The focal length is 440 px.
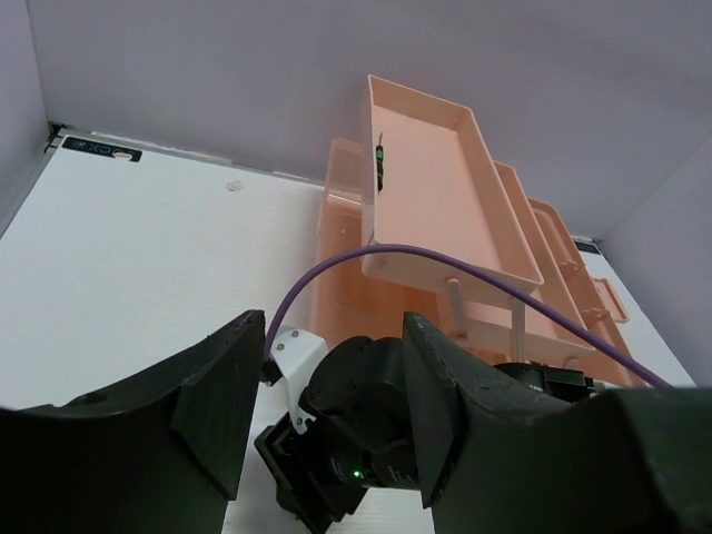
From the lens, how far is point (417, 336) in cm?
11.7

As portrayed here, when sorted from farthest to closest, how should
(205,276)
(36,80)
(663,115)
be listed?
(663,115) > (36,80) > (205,276)

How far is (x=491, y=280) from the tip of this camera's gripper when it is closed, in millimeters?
270

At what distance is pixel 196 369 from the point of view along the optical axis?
9.1 centimetres

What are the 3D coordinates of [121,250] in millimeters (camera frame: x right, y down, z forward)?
(-296, -27, 569)

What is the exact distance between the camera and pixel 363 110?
24.21 inches

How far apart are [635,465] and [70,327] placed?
1.815 feet

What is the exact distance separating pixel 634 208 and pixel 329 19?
80.5cm

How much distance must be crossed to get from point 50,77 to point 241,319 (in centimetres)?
74.0

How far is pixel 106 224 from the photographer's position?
591mm

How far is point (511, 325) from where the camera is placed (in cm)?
48.6

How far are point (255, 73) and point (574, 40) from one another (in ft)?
1.694

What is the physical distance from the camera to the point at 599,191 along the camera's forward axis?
3.110 ft

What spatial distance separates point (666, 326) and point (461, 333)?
27.50 inches

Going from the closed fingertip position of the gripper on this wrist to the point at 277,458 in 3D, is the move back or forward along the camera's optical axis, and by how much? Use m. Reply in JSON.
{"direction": "forward", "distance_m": 0.190}

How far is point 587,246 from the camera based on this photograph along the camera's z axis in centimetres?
101.5

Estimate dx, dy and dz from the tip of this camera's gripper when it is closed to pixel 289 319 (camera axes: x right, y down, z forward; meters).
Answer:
(-0.071, 0.048, 0.431)

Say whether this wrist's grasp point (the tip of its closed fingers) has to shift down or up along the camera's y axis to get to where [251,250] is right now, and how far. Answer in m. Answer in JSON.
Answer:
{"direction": "up", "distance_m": 0.047}

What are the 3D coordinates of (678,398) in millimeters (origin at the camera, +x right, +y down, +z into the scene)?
(25, 10, 33)

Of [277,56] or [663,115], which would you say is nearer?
[277,56]

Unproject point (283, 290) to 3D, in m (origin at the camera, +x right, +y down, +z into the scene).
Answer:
(-0.090, 0.028, 0.612)

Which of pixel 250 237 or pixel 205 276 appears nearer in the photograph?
pixel 205 276

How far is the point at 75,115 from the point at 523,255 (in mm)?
717

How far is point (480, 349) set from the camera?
0.487 metres

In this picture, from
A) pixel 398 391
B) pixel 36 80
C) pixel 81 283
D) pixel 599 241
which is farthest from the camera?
pixel 599 241

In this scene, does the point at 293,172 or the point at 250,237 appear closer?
the point at 250,237

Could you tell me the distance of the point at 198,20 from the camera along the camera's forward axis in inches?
24.51
